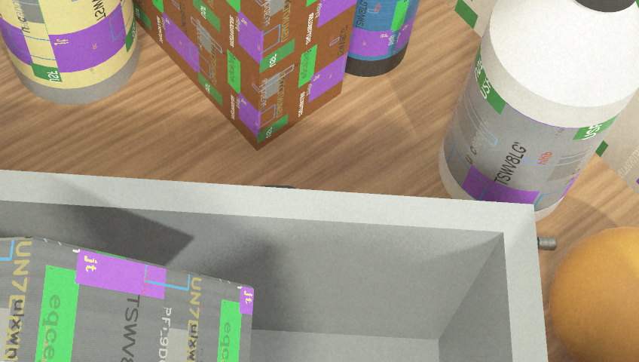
> Checking: how far is pixel (479, 10) from my camera right now (inches)? Leave out the unit.
39.0
> Depth estimate for pixel (207, 81), please. Report lengths in inches. Leave out the unit.
18.0
> Is pixel (230, 253) or is pixel (145, 34) the farther one from the camera?
pixel (145, 34)
> Which one is farther, camera-wise: pixel (66, 52) or pixel (334, 200)?
pixel (66, 52)
